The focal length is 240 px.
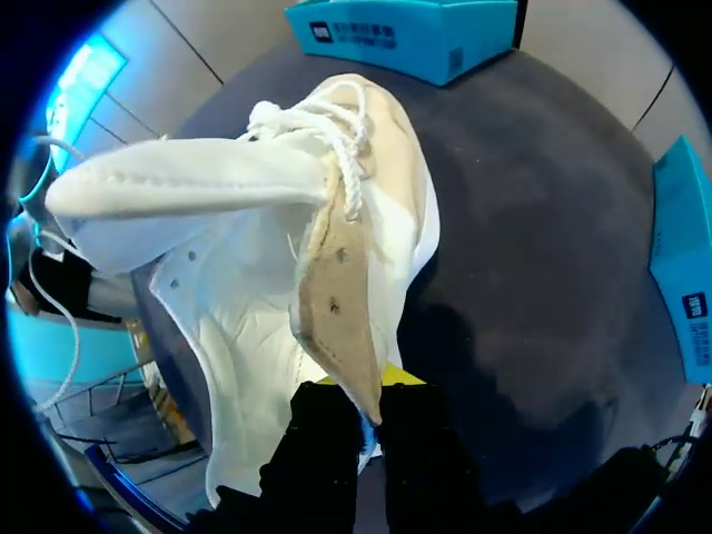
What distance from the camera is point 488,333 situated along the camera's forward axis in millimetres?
189

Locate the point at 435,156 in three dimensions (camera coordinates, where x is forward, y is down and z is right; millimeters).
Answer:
(232, -131, 71)

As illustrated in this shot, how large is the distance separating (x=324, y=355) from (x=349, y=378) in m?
0.013

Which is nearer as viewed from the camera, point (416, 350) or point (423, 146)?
point (416, 350)

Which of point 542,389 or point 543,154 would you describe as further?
point 543,154

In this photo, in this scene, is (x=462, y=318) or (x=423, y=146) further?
(x=423, y=146)

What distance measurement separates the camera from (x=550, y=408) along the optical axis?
15.8 cm

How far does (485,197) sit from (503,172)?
0.044 m

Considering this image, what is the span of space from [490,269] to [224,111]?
0.586 metres

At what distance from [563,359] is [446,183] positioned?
224 millimetres

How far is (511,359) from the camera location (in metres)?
0.180

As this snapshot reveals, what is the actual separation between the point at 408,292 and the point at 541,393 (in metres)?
0.175

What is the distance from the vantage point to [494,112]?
230 mm

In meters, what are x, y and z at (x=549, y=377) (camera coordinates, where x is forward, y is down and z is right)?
(0.166, 0.103, 0.176)

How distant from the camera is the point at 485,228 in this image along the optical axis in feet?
0.681

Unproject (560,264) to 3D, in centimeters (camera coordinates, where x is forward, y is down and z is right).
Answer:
(18.5, -1.0, 19.5)

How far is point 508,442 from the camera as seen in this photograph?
160 mm

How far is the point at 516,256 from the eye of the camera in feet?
0.646

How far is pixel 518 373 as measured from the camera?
17.5 centimetres

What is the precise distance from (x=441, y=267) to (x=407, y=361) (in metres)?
0.090

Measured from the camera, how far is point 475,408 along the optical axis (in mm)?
177
